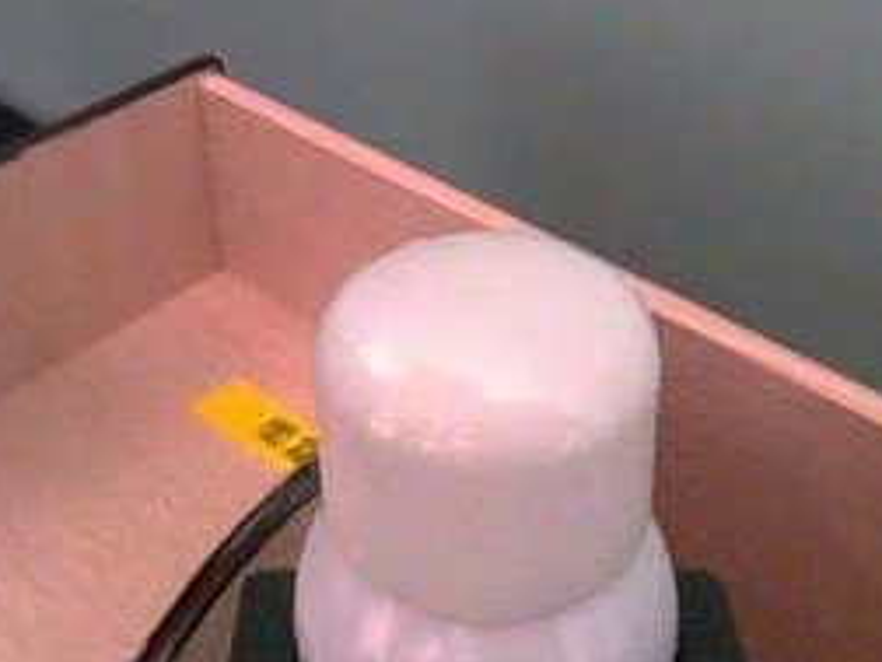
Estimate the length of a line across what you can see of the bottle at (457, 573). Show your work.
Real size ≈ 3.8 cm
Opposite edges: (300, 582), (671, 562)
Size in the image = √((671 - 300)² + (582 - 562)²) = 372 px
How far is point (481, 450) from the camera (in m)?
0.119
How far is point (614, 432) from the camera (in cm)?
12.2
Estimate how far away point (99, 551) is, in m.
0.267
